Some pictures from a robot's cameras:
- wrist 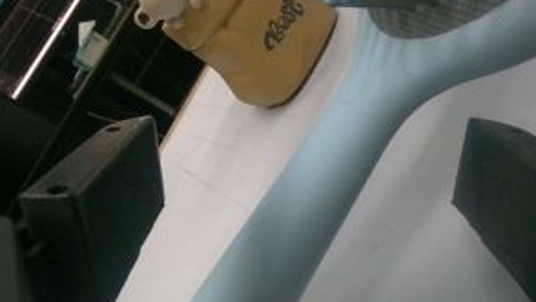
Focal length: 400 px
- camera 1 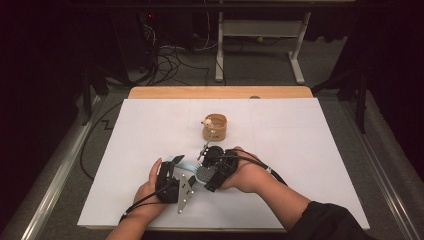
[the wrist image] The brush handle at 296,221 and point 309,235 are 5 mm apart.
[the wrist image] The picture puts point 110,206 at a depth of 83 mm.
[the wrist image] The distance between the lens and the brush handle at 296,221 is 99 mm.
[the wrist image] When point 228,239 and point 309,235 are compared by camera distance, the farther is point 228,239.
